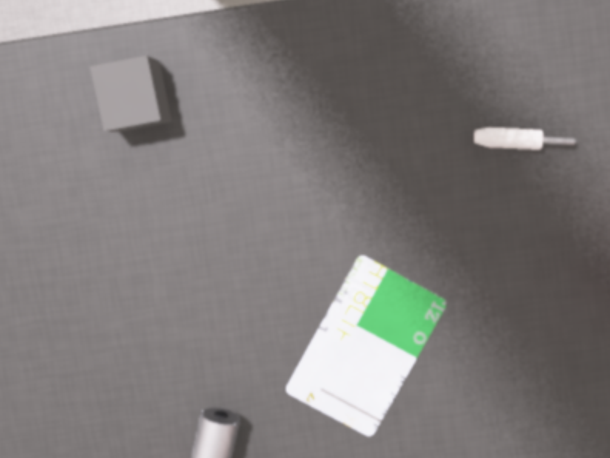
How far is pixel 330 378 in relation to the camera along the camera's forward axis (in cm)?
36.7

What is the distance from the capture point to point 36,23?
111.7cm

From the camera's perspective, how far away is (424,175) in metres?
0.35

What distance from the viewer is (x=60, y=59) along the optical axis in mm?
360

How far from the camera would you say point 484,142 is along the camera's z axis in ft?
1.11

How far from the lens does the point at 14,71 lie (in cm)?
36.3

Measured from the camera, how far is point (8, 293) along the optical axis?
378 millimetres

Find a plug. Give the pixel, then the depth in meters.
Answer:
[518, 138], 0.334 meters

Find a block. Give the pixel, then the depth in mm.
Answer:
[131,94], 339 mm

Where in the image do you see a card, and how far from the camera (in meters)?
(365, 346), 0.363 meters

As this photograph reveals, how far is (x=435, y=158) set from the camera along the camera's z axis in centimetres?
34.8

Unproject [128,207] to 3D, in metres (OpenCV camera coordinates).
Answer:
(-0.093, -0.012, 0.367)

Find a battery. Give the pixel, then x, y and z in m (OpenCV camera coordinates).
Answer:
[213, 446], at (-0.047, 0.112, 0.356)
